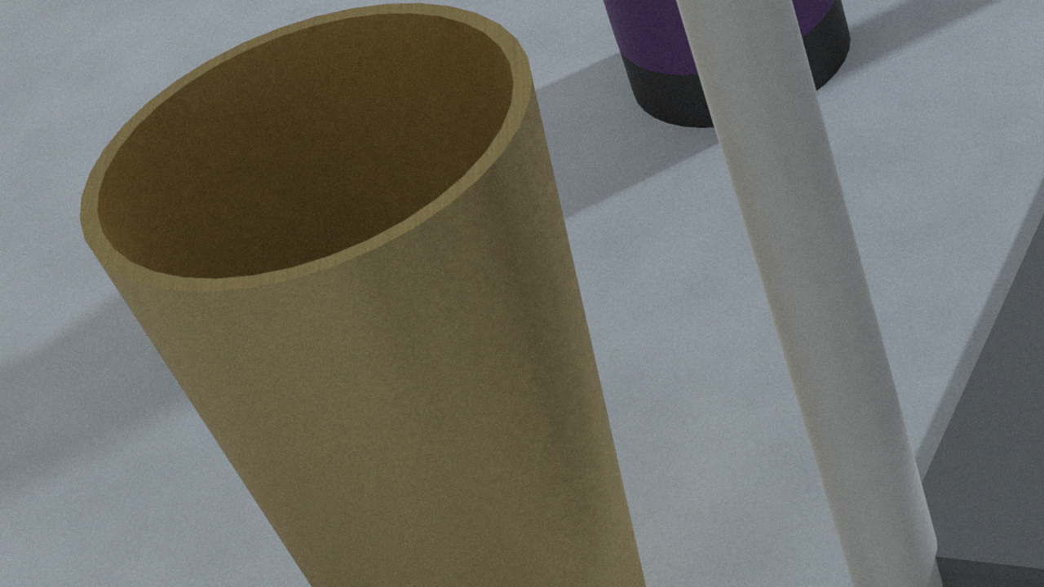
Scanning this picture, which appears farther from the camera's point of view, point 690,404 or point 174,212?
point 690,404

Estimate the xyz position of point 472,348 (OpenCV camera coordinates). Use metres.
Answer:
(-0.008, 0.008, 0.382)

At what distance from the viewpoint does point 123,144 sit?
1.341 ft

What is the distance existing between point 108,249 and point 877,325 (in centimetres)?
12.1

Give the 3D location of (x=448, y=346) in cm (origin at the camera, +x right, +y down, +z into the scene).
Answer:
(-1.1, 0.8, 37.9)

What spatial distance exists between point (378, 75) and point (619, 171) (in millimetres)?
148

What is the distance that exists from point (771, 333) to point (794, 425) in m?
0.030

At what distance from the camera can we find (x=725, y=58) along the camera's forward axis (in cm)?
35.7

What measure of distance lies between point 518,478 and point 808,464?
8.7 cm

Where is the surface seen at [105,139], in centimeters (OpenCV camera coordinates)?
(-10.8, -4.0, 64.6)

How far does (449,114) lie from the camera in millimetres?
423

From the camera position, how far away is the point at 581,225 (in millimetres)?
553

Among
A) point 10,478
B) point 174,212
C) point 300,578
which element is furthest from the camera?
point 10,478

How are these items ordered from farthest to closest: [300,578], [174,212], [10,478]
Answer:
[10,478] > [300,578] > [174,212]

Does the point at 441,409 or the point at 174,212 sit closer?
the point at 441,409

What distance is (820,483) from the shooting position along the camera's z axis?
46.5 centimetres

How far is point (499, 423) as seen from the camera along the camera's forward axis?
393 millimetres

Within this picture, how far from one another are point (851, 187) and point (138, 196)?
18.3 centimetres

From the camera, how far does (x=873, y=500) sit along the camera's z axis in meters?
0.407

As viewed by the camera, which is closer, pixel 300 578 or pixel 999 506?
pixel 999 506

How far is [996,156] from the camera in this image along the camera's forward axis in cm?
52.8

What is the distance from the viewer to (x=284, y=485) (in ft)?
1.311
